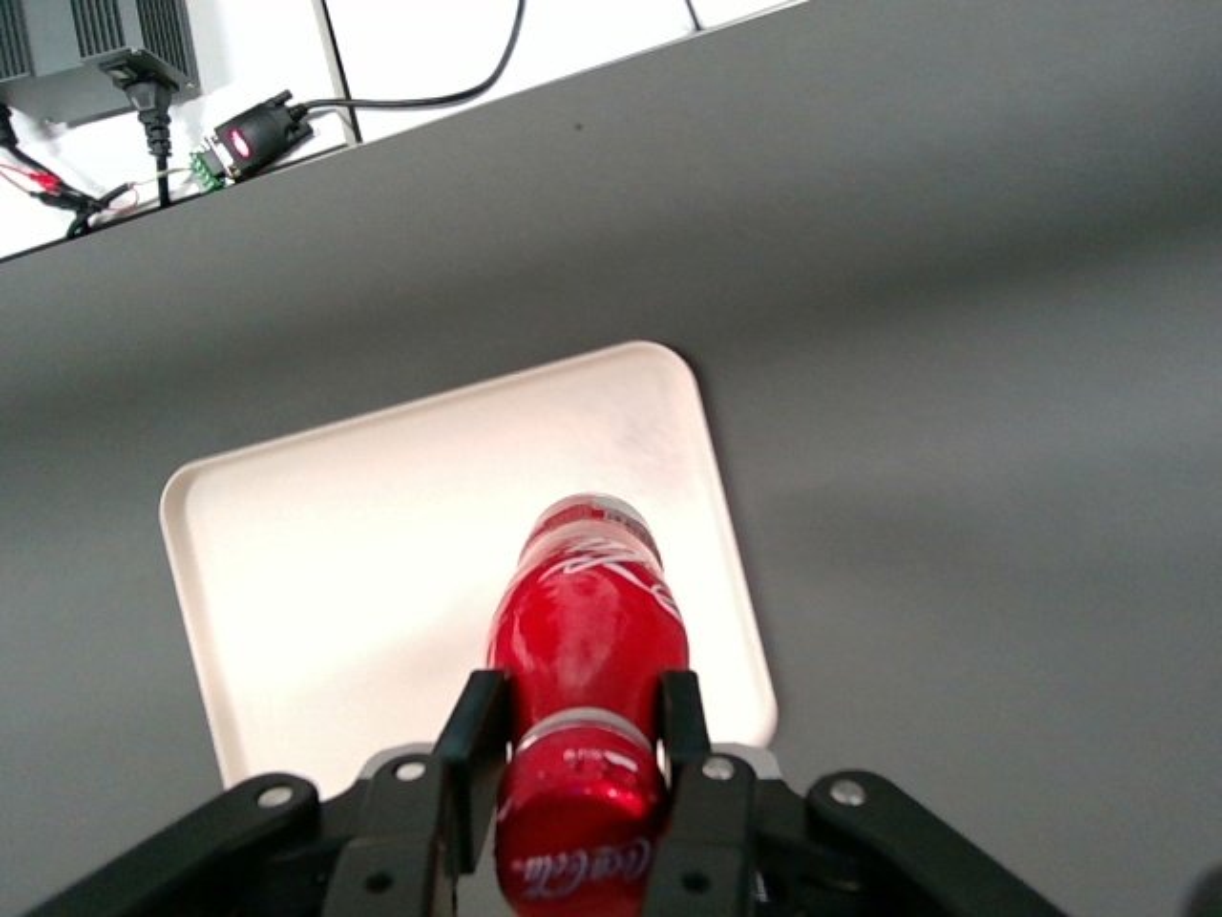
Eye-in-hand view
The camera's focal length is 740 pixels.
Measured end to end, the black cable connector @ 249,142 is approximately 83 millimetres.
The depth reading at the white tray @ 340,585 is 481 millimetres.
